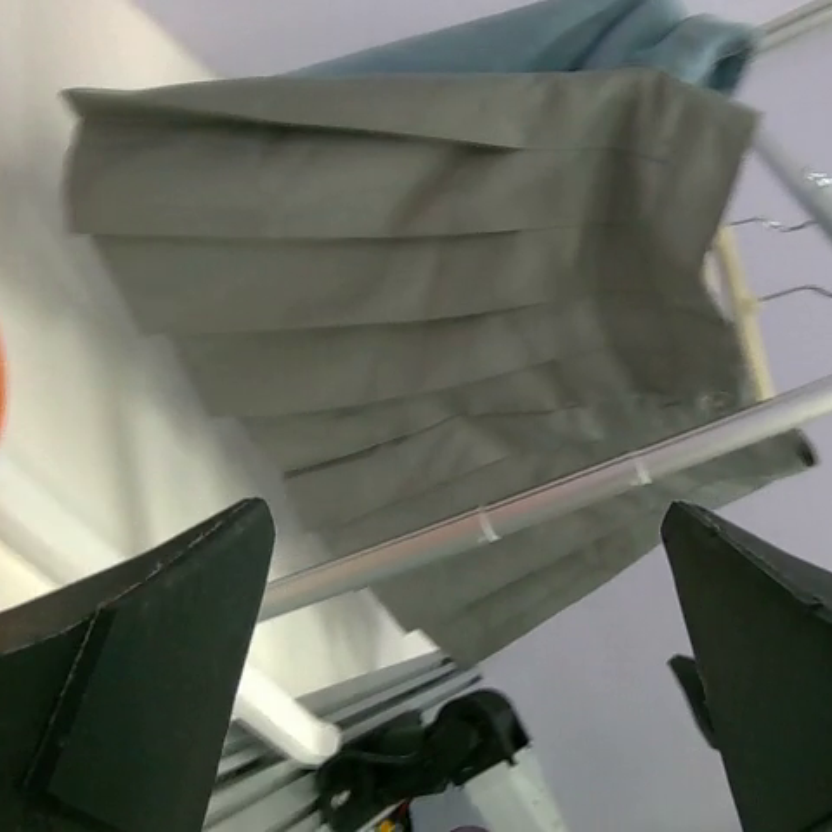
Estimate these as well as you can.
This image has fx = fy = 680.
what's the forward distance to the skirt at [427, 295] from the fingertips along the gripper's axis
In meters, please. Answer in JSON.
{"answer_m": 0.245}

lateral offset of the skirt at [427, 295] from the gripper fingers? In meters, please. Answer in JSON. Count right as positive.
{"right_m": -0.033}

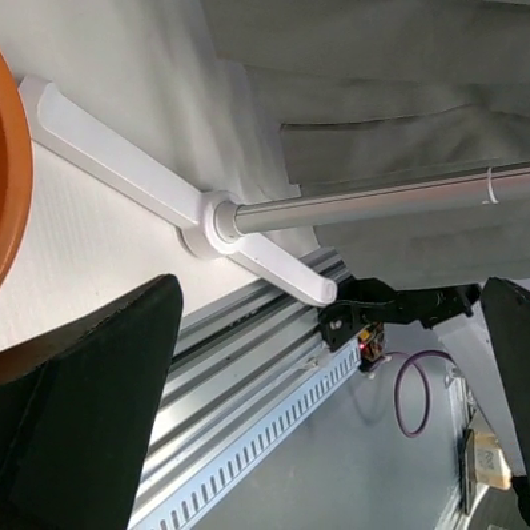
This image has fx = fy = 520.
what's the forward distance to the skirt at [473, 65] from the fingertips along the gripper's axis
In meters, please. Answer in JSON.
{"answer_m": 0.211}

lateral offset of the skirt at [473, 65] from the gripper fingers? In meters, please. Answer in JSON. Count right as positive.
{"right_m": 0.086}

